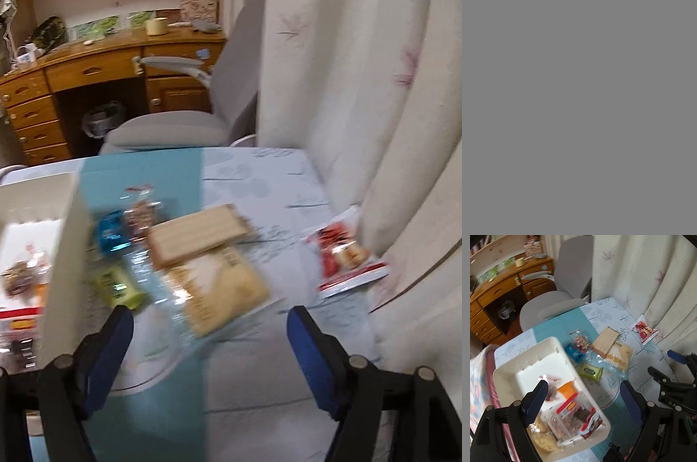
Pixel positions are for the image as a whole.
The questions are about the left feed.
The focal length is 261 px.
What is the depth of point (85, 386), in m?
0.062
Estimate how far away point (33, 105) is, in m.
0.963
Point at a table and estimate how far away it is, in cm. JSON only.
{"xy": [252, 393], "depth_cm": 24.3}
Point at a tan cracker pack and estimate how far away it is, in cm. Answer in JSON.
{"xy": [196, 230], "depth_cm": 31.1}
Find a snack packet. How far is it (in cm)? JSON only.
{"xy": [226, 288], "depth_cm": 28.4}
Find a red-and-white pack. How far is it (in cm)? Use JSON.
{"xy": [345, 256], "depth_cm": 28.1}
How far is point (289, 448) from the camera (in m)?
0.204
